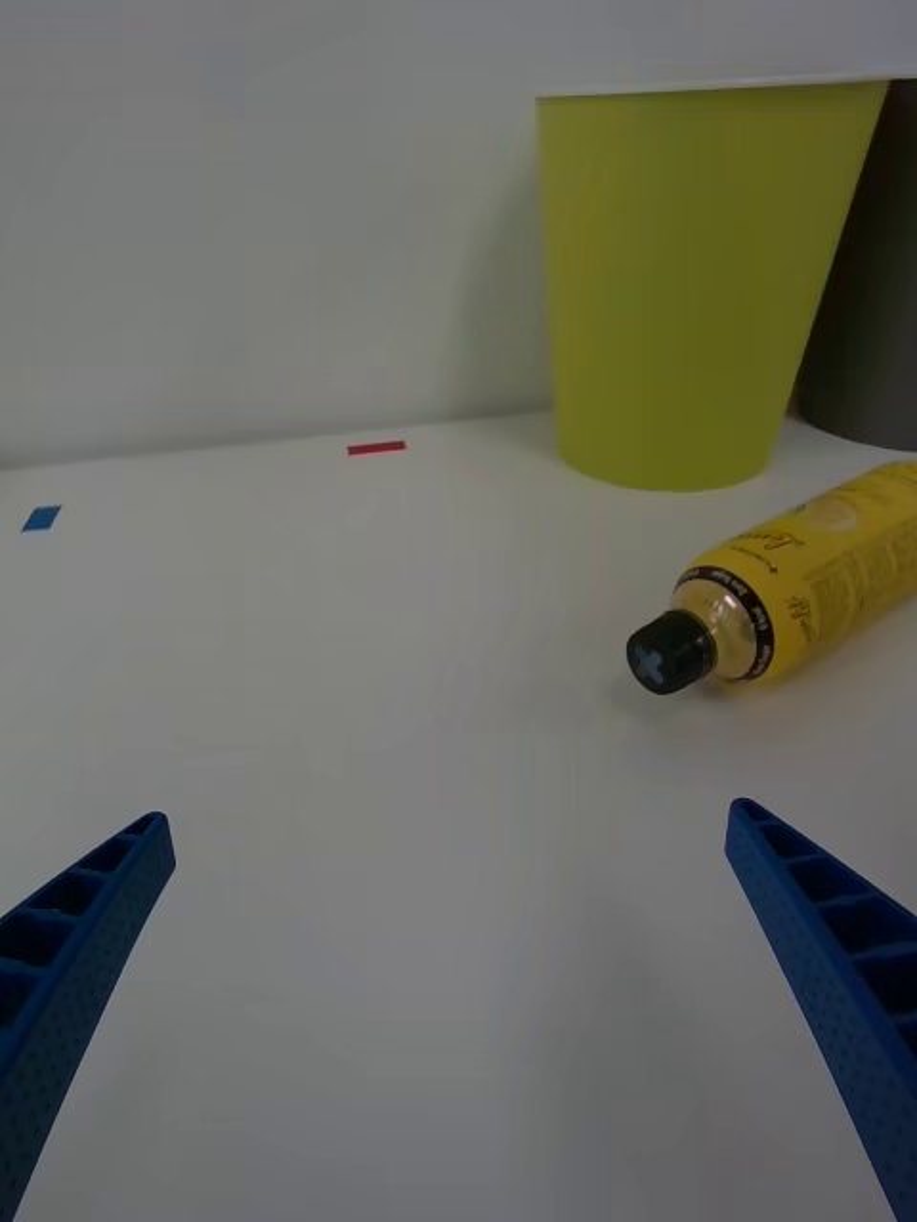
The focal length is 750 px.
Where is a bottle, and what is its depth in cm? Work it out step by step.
Location: (772, 600)
Endpoints: (755, 529), (817, 653)
Span in the image = √((817 - 755)² + (653 - 529)²) = 139 px
Actual span ≈ 6.1 cm
Distance = focal length × actual span / span in the image = 750 × 6.1 / 139 = 32.9 cm
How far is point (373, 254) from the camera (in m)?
0.558
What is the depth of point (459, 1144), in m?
0.197
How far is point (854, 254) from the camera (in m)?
0.509
